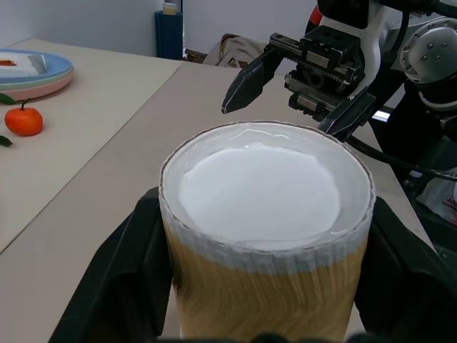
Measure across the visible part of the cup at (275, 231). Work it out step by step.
Physical size ≈ 4.6 cm
Opposite edges: (166, 231), (367, 231)
Size in pixels = 367 − 166 = 201 px
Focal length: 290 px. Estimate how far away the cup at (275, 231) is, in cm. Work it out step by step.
Distance from the camera = focal length × physical size / size in pixels = 290 × 4.6 / 201 = 6.6 cm
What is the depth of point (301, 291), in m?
0.06
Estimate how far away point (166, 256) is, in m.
0.07
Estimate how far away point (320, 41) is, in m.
0.20
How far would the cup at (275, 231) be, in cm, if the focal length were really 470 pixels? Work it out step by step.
Distance from the camera = focal length × physical size / size in pixels = 470 × 4.6 / 201 = 10.8 cm
